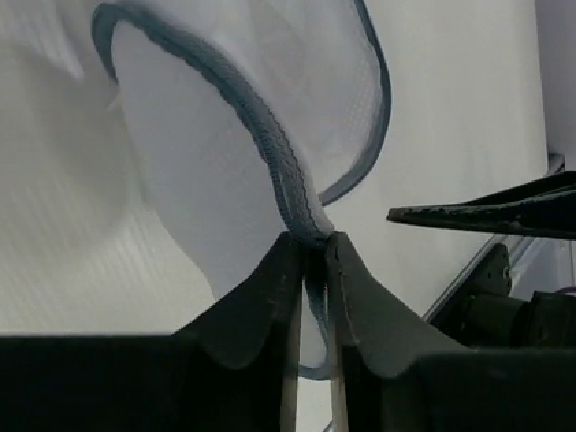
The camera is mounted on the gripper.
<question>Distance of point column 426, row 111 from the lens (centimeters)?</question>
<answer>~47.5 cm</answer>
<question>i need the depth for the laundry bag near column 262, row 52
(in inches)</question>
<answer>~12.9 in</answer>
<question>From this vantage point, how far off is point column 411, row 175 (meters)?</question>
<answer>~0.475 m</answer>
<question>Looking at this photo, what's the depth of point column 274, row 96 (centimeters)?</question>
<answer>~34.3 cm</answer>
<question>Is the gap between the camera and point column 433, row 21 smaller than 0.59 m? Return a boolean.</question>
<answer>true</answer>
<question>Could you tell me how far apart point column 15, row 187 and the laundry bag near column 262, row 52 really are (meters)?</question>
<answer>~0.162 m</answer>
